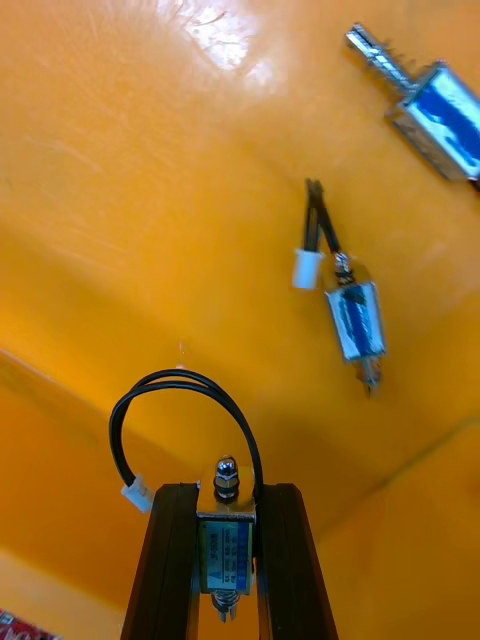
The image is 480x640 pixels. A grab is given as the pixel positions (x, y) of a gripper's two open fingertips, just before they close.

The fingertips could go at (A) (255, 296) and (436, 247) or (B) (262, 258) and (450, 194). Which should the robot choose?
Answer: A

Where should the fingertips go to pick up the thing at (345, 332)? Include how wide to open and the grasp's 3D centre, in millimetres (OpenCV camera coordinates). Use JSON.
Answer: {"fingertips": [[299, 321], [406, 286]], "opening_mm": 39, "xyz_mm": [43, -2, 141]}

